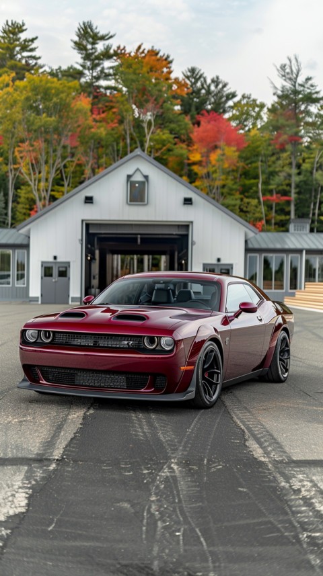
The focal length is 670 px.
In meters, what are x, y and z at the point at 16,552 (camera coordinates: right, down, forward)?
(-0.67, 1.23, 3.13)

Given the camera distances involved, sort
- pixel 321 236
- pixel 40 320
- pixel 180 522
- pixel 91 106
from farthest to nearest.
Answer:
pixel 91 106 > pixel 321 236 > pixel 40 320 > pixel 180 522

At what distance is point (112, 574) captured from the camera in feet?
9.59

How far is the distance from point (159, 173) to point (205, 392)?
29.0 metres

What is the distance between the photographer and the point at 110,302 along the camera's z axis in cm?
783

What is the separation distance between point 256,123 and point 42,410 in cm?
6057

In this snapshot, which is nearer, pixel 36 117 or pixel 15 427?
pixel 15 427

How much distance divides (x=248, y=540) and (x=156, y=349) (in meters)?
3.05

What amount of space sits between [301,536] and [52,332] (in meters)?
3.80

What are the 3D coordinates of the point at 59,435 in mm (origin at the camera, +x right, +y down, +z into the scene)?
(-831, 1201, 5488)

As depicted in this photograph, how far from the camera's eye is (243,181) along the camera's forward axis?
61.9 metres

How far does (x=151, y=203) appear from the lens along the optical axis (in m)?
34.8

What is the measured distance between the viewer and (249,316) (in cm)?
795

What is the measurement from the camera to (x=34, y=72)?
66250 millimetres

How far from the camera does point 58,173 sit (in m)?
57.8

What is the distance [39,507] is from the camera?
375cm

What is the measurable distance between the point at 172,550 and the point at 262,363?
5334 mm

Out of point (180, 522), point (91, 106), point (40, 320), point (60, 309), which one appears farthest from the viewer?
point (91, 106)

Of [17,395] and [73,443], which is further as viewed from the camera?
[17,395]

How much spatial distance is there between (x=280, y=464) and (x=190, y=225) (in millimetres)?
30591

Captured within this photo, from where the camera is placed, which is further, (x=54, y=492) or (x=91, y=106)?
(x=91, y=106)

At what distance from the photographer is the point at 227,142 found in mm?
59156

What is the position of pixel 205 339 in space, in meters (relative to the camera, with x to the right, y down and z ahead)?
(0.43, 0.50, 6.59)
